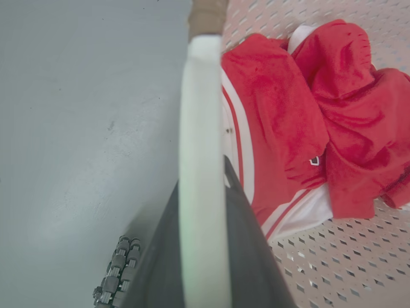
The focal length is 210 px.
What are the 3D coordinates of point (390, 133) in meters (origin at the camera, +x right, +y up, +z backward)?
(0.208, 0.022, -0.220)

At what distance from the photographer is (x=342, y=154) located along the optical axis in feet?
0.792

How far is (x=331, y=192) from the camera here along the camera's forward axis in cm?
24.9

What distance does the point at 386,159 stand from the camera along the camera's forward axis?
0.222 meters

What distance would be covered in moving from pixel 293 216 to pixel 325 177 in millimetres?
63

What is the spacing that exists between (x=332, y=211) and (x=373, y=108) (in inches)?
5.16

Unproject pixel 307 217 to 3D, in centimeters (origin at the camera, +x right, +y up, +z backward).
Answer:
(12.8, -7.9, -25.7)

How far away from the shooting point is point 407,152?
0.215 meters

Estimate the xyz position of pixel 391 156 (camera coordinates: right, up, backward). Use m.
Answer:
(0.209, -0.003, -0.220)

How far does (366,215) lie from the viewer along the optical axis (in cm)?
24.4

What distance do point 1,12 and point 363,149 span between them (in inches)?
25.40

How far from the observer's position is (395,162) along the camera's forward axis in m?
0.217

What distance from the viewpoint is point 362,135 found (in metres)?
0.228

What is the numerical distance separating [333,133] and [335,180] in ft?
0.186

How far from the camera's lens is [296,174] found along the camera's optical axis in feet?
0.844

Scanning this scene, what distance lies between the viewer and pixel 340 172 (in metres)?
0.239
